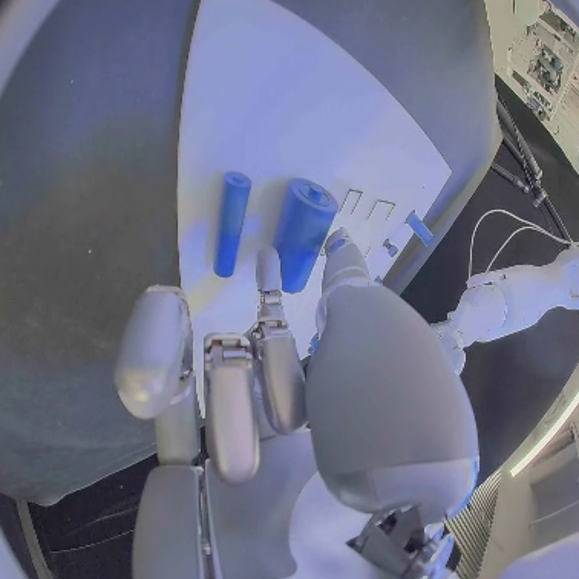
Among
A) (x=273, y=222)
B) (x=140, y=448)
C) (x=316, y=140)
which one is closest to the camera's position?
(x=316, y=140)

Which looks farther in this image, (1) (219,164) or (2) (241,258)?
(2) (241,258)

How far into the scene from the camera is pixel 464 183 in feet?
1.190

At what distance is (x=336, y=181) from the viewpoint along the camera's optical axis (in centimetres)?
14.8

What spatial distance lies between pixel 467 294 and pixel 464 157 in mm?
220

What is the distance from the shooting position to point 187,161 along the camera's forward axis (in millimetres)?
84

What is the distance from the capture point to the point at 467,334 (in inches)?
12.49

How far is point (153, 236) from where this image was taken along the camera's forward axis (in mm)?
100

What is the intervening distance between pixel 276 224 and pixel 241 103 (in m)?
0.072

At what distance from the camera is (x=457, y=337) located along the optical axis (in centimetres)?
33.9

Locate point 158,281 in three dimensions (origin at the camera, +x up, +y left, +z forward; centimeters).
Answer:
(0.5, 8.2, 11.7)

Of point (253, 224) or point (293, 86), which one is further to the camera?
point (253, 224)

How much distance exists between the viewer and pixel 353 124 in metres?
0.121

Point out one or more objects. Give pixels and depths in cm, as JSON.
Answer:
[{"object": "thin blue rod", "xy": [232, 222], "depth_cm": 10.3}, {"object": "thick blue cylinder", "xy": [305, 233], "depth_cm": 12.0}]

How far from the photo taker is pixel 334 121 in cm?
11.3

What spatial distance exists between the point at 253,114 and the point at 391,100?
0.355 ft

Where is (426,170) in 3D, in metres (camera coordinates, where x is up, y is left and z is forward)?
(0.127, -0.172, 0.216)

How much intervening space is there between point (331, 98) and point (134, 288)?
146mm
